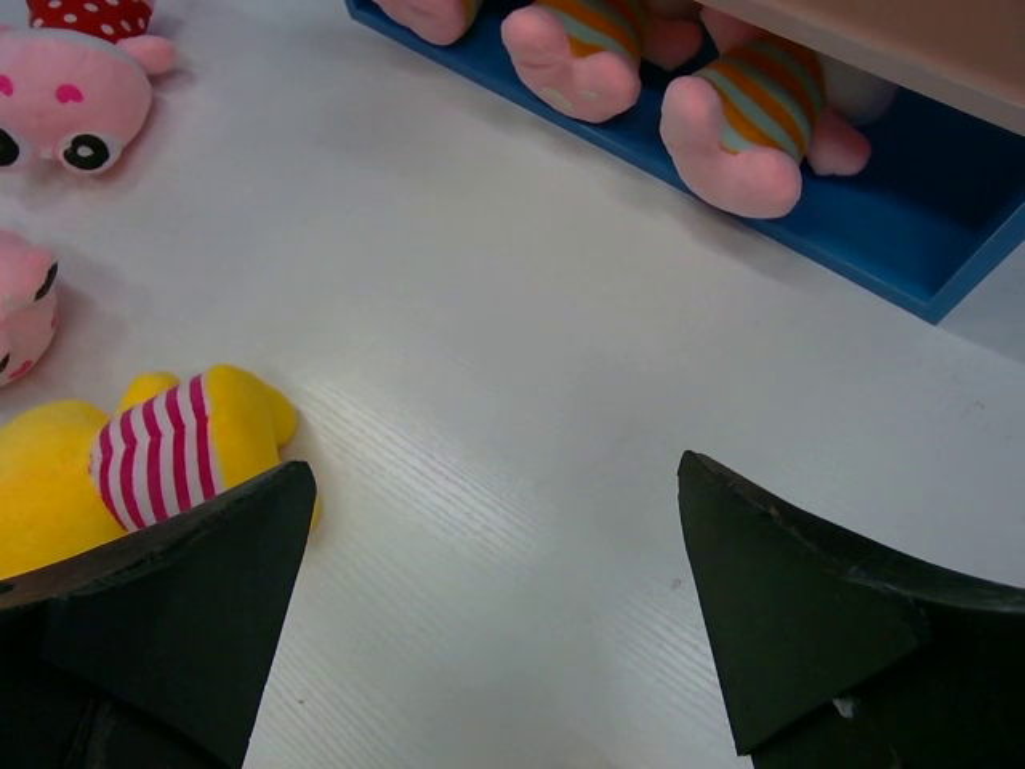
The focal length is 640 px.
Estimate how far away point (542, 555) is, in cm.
33.8
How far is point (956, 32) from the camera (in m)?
0.274
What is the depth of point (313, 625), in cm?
33.5
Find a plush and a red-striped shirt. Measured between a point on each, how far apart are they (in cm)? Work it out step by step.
Plush: pixel (90, 476), depth ≈ 29.8 cm
Red-striped shirt: pixel (154, 468), depth ≈ 29.5 cm
Difference across the image ≈ 3.3 cm
Depth difference = 29.8 - 29.5 = 0.3 cm
Straight-line distance = √(difference across the image² + depth difference²) = √(3.3² + 0.3²) = 3.3 cm
